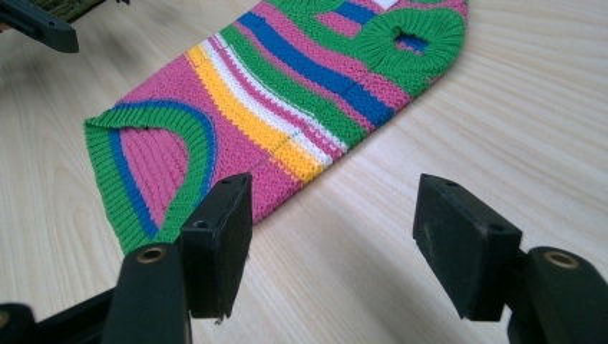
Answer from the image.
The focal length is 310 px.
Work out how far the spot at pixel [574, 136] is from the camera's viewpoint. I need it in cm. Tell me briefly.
14.7 cm or so.
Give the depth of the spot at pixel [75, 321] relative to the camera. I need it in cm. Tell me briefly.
Close to 5.9 cm.
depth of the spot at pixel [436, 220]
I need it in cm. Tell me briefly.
Around 8.8 cm.
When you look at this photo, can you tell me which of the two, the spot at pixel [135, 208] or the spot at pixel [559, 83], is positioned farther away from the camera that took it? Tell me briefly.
The spot at pixel [135, 208], I'd say.
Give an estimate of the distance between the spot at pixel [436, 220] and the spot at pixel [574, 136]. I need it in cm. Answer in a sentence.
I'd say 11.3 cm.
